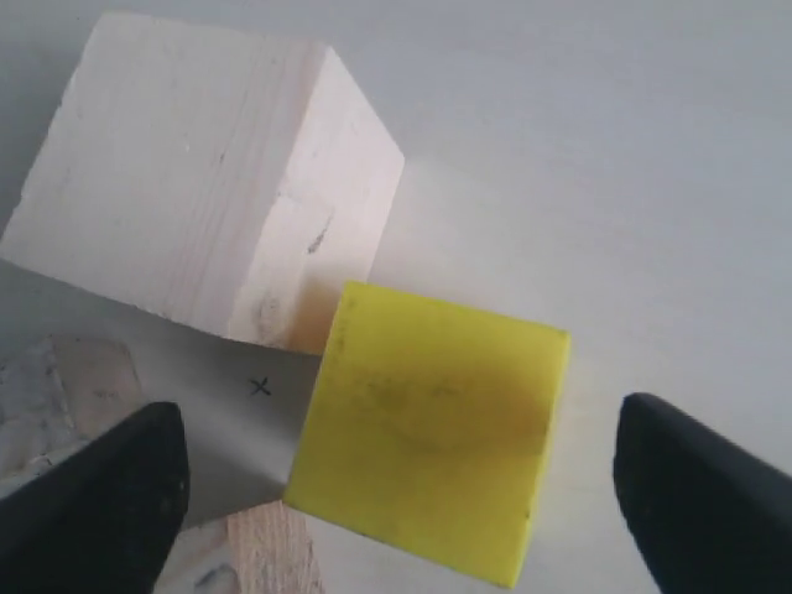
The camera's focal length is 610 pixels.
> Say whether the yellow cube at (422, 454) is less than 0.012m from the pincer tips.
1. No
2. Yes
1. No
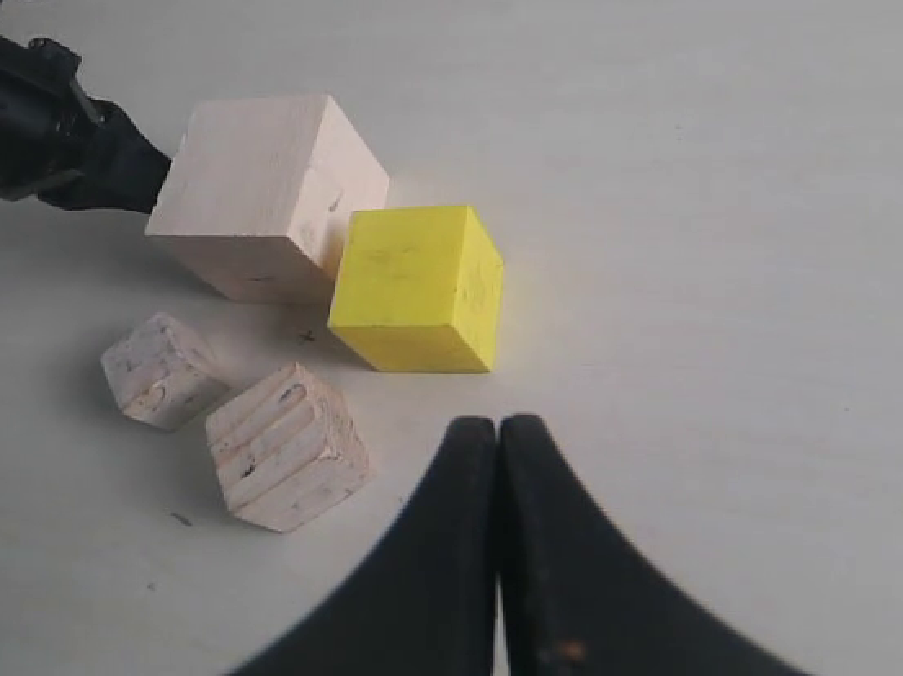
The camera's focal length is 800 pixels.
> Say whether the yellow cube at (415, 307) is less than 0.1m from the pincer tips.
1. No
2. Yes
1. No
